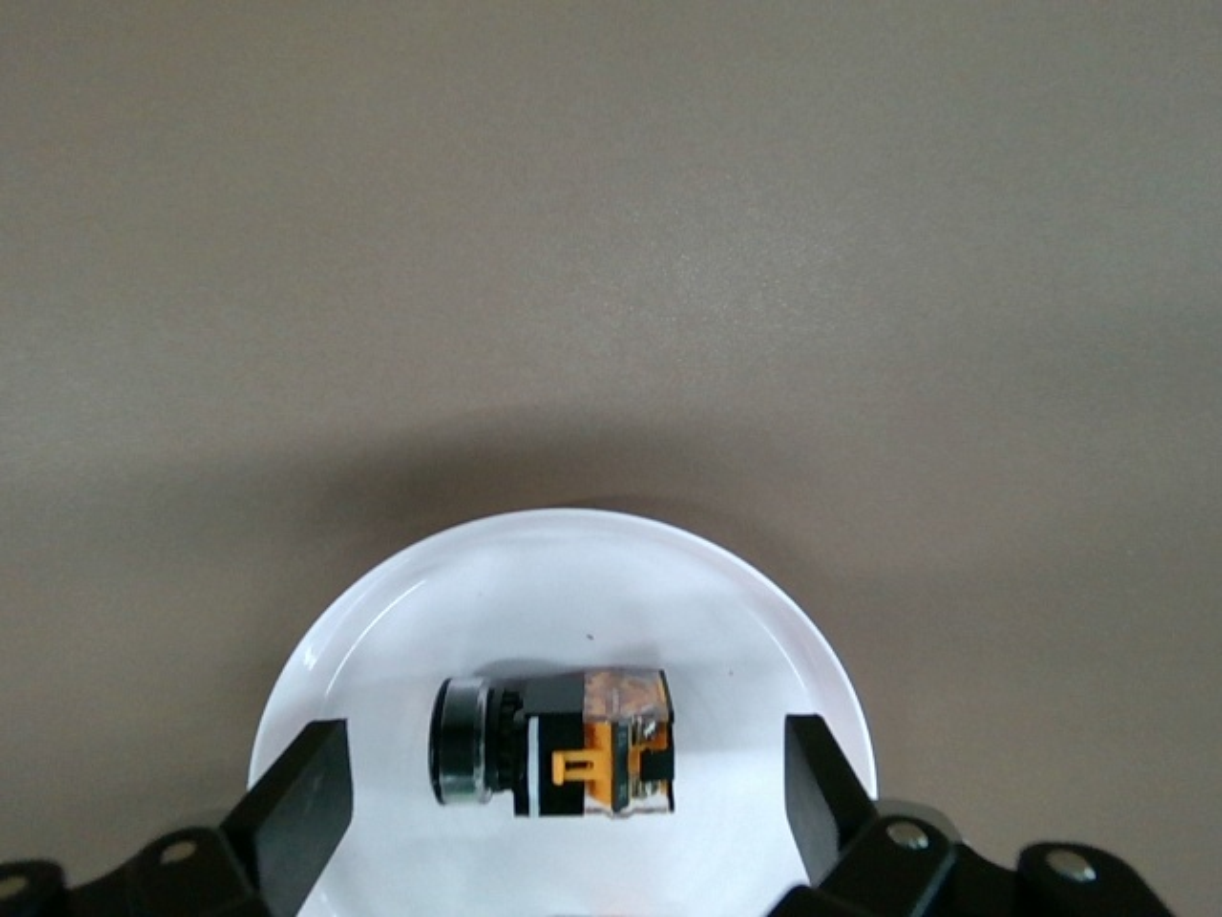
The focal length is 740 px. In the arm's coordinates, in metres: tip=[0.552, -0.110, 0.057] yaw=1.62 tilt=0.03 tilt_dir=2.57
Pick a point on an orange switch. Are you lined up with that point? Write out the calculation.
Orange switch: at (554, 744)
Spot straight below the gripper: (573, 638)
Gap right in the picture ≈ -0.005 m
Gap up in the picture ≈ -0.020 m
Picture right, in the arm's axes = (cos(yaw), sin(yaw)) = (cos(1.62), sin(1.62)) = (-0.049, 0.999)
Picture up, in the arm's axes = (-sin(yaw), cos(yaw)) = (-0.999, -0.049)
Move = gap right × picture right + gap up × picture up = -0.005 × (-0.049, 0.999) + (-0.020) × (-0.999, -0.049) = (0.020, -0.004) m
Goal = tip + move = (0.552, -0.110) + (0.020, -0.004) = (0.572, -0.114) m
Length of the move = √(0.020² + (-0.004)²) = 0.02040 m
Lined up (within 0.02 m)? 0.02040 ≥ 0.02, so no
